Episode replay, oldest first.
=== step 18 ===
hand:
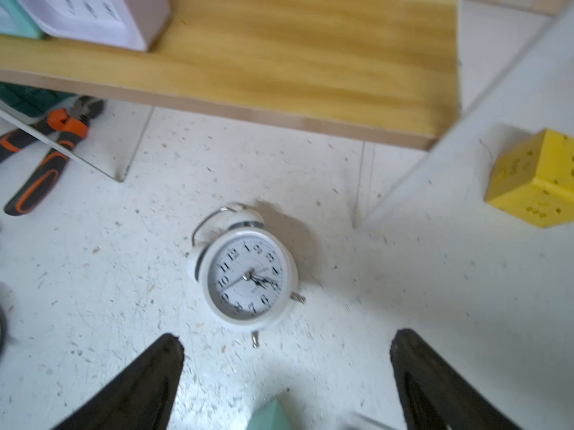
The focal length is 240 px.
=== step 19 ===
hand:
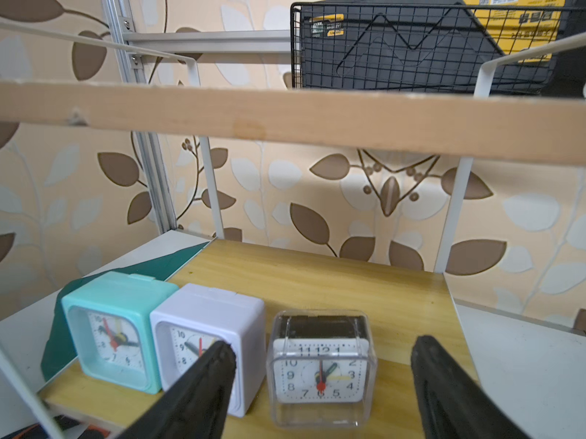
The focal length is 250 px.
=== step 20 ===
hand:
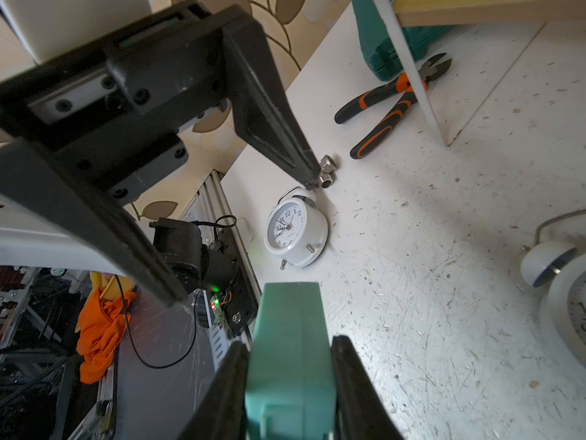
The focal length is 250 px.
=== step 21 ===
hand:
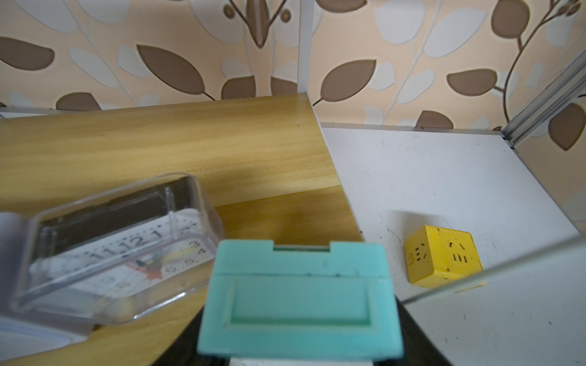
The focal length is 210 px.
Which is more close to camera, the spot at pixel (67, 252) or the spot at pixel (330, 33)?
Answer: the spot at pixel (67, 252)
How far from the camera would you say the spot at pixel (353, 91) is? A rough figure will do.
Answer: 420mm
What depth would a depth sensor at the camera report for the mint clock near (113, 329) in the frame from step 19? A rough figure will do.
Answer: 165mm
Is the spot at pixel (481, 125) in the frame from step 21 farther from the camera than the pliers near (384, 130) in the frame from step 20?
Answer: yes
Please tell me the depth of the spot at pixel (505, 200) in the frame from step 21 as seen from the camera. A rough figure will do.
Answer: 368mm
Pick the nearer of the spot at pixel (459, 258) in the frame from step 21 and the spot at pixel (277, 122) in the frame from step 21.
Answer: the spot at pixel (277, 122) in the frame from step 21
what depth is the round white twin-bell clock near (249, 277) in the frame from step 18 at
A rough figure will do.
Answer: 209mm
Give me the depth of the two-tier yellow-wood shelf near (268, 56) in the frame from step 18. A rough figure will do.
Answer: 122mm
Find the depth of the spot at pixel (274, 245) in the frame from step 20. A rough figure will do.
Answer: 343mm
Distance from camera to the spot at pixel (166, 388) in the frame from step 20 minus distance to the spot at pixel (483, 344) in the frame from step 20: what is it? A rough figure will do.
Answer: 249mm
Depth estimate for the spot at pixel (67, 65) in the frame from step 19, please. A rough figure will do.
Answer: 519mm
